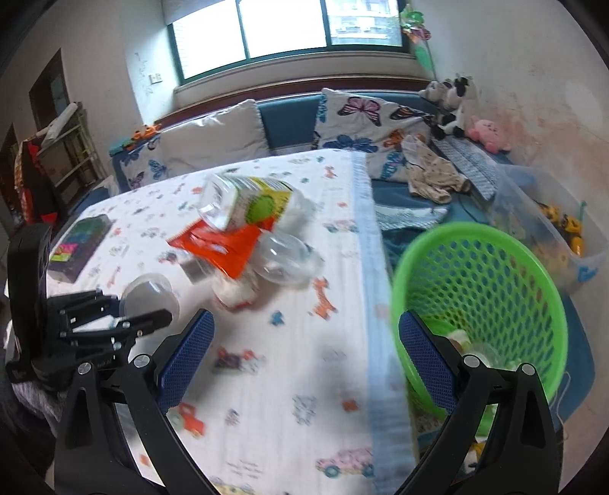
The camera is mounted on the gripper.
Q1. How far away from the viewer does the green basket seen at <483, 305> sit?
A: 31.7 centimeters B: 17.1 centimeters
A1. A

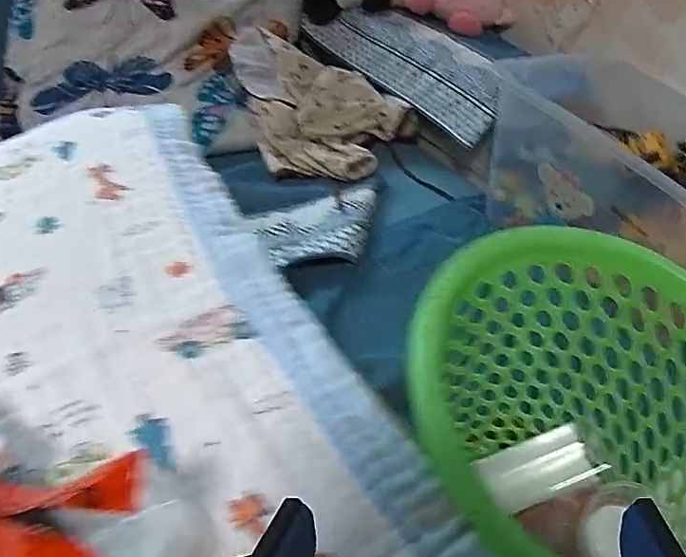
Q2. How far away from the viewer does pixel <163, 205> sit?
A: 74.3 centimeters B: 37.8 centimeters
A2. B

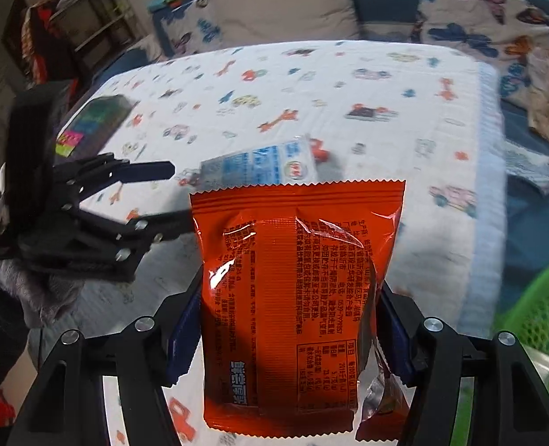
Q3. How far away from the viewer does the orange snack bag seen at <297, 304> sit?
A: 16.5 centimeters B: 9.0 centimeters C: 4.9 centimeters
A3. B

